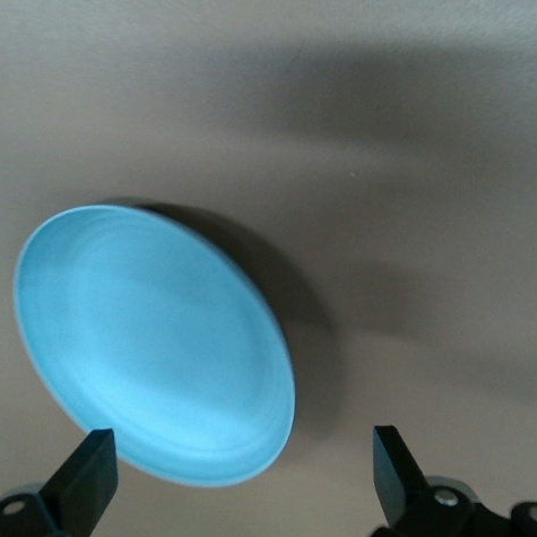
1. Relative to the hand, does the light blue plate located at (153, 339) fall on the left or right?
Left.
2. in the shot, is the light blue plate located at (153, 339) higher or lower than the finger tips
Higher.
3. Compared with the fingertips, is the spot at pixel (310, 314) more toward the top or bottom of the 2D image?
Top.
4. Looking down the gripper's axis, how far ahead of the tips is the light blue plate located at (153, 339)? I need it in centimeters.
Around 12.9 cm.
